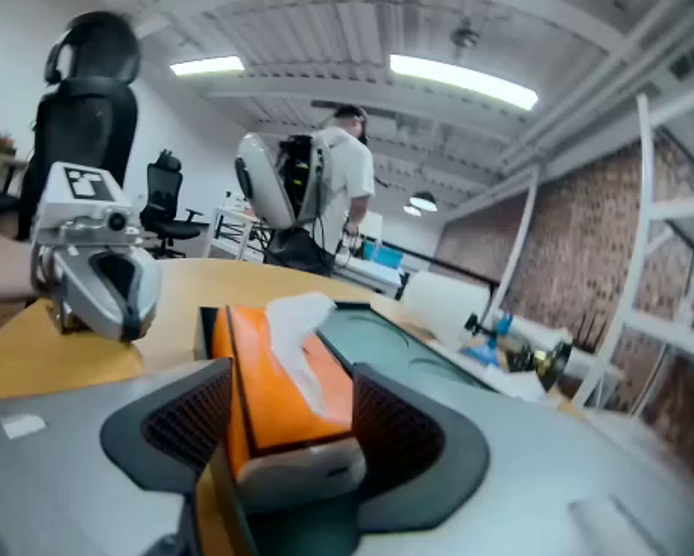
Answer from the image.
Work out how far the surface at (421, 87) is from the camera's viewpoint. The surface at (421, 87) sits about 102.7 in away.
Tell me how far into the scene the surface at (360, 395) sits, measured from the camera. Looks like 3.5 in.
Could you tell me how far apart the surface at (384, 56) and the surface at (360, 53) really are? approx 13.0 in
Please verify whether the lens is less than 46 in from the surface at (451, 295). yes
